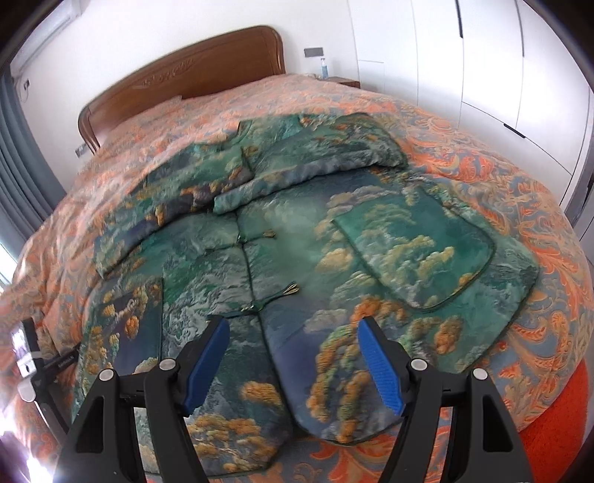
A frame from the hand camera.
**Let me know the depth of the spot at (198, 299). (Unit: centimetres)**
I'd say 20.8cm.

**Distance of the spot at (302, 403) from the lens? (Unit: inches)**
Looks like 5.2in.

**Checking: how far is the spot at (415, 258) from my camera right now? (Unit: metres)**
I'd say 0.188m.

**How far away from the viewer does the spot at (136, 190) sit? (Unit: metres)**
Maybe 0.418m.

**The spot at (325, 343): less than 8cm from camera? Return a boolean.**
false

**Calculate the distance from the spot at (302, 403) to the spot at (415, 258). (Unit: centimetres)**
The distance is about 15.5cm.

